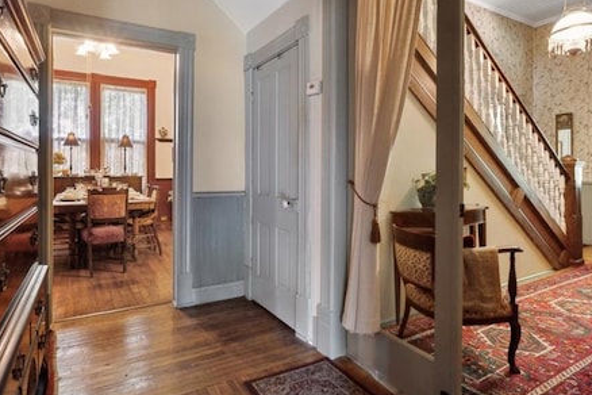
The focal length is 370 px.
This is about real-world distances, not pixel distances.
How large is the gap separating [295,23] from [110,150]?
5848mm

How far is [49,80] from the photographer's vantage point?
8.84 ft

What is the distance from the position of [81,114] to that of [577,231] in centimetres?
813

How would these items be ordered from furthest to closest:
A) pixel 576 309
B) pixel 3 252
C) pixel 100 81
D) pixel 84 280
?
pixel 100 81 → pixel 84 280 → pixel 576 309 → pixel 3 252

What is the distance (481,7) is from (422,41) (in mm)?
4048

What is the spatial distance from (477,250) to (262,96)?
2.08m

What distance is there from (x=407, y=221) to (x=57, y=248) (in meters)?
5.19

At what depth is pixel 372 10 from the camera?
210 centimetres

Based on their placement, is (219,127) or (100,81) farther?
(100,81)

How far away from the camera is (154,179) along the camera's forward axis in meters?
7.62

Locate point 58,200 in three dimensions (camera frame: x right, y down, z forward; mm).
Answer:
(-2885, 28, 4400)

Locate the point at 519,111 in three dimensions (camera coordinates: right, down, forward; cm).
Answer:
(244, -95, 399)

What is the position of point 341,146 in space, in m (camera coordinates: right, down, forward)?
(0.29, -0.33, 2.34)

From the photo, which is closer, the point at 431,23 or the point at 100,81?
the point at 431,23

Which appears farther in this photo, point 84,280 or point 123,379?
point 84,280

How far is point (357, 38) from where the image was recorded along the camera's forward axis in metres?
2.21

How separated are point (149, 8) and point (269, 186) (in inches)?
72.1

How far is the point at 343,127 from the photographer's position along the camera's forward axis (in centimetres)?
234

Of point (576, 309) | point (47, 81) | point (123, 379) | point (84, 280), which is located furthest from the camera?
point (84, 280)

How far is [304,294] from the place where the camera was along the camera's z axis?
8.77 feet

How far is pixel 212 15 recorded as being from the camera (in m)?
3.27

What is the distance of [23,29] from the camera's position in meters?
1.25

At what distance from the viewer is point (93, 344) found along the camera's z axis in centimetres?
262
